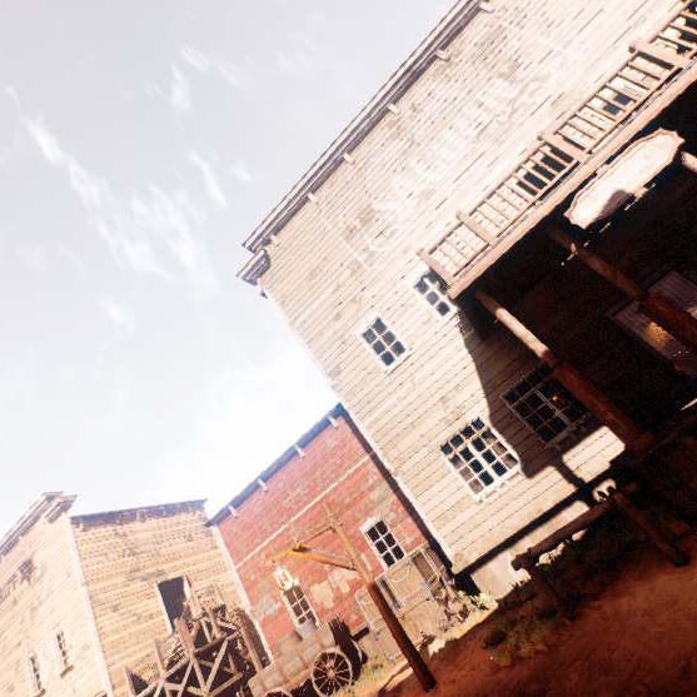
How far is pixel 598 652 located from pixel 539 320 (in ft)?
23.1

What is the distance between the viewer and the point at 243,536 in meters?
15.4

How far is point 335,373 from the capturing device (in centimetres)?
1180

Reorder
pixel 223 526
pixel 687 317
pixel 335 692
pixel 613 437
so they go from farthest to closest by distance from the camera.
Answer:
pixel 223 526 → pixel 335 692 → pixel 613 437 → pixel 687 317

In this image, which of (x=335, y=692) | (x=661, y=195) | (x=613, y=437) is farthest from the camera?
(x=335, y=692)

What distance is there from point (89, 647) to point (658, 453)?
65.8 ft

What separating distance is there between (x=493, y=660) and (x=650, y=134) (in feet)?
28.4

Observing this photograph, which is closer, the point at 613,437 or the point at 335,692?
the point at 613,437

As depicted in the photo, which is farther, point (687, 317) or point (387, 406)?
point (387, 406)

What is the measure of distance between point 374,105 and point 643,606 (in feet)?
45.5

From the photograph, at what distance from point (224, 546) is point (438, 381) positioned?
37.4ft

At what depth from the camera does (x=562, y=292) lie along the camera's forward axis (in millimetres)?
9586

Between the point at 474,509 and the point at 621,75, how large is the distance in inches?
347

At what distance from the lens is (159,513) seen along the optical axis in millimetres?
21376

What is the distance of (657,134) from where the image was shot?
21.2 ft

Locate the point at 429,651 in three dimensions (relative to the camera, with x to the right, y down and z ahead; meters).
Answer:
(1.79, 6.71, 8.72)

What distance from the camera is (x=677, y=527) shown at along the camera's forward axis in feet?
18.0

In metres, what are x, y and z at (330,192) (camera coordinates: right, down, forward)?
(-0.60, -5.17, 13.44)

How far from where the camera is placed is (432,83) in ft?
41.4

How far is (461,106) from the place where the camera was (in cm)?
1195

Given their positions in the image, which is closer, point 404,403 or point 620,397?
point 620,397

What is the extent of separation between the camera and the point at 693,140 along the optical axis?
8729 millimetres

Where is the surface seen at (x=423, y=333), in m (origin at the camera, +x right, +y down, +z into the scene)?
(2.01, -0.39, 10.86)
